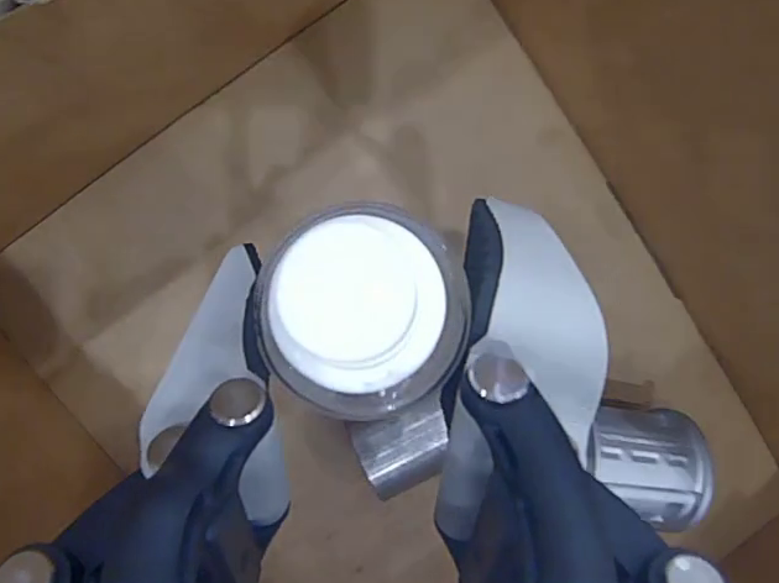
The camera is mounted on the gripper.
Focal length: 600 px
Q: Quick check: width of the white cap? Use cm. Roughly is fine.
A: 3 centimeters
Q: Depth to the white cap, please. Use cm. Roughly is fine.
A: 10 centimeters
